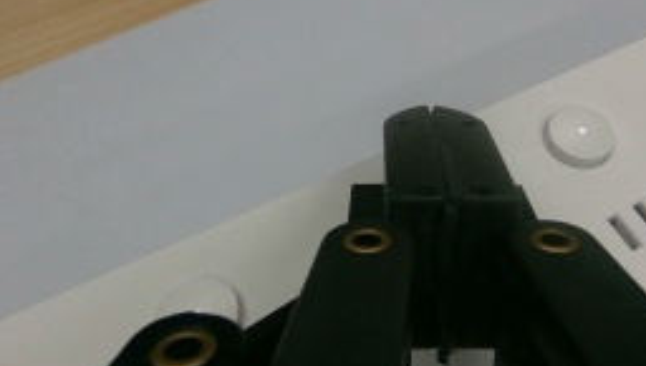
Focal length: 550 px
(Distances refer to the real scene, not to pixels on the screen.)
Input: What's the as-the-crow-flies distance from the point at (x=235, y=157) to the point at (x=516, y=291)? Spell it out.
Output: ten centimetres
Input: Estimate the camera's range to the point at (x=538, y=109). Spell it out.
Output: twelve centimetres
Input: camera to the point at (x=157, y=104) distance pls
Spell it out.
Output: seventeen centimetres
Input: For this image, is the point at (x=84, y=329) less than 20 centimetres away from the camera? True or false?
Output: true
Input: Identify the one closer to the camera: the point at (x=235, y=157) or the point at (x=135, y=283).
Output: the point at (x=135, y=283)
Input: Check whether the distance from the camera to the point at (x=172, y=74) exceeds 10 centimetres. True or false?
Output: true
Input: i need the depth for the point at (x=516, y=291)
Spell it out.
Output: seven centimetres
Input: how far is the point at (x=172, y=74) from the point at (x=135, y=283) in real life
Spell it out.
Output: nine centimetres
